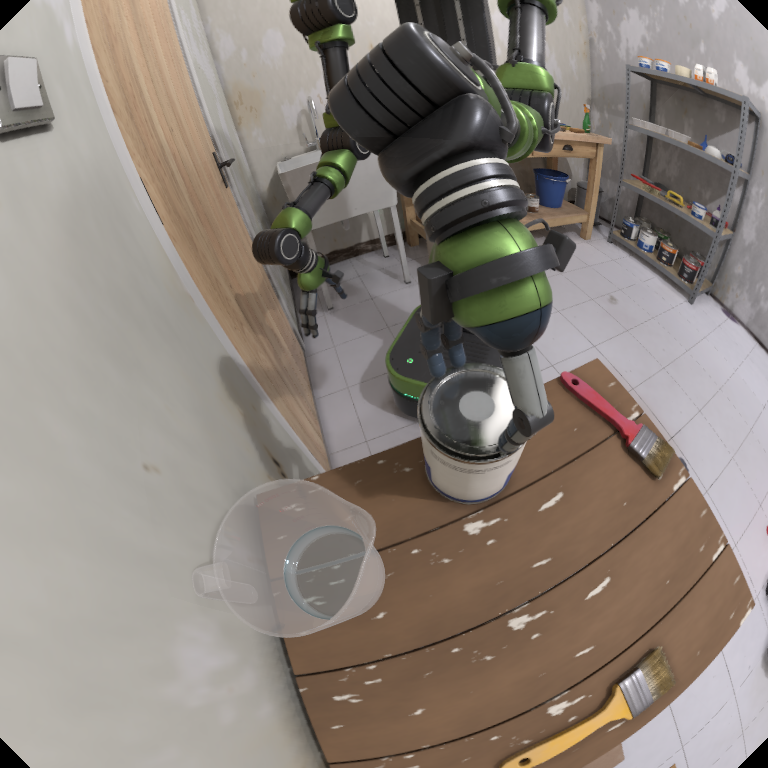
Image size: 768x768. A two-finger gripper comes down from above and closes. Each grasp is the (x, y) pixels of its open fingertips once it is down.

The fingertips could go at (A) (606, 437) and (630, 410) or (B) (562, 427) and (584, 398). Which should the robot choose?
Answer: A

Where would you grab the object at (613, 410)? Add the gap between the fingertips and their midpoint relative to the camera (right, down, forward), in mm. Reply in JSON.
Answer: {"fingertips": [[615, 441], [627, 415]], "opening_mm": 53, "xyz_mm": [321, 60, 337]}

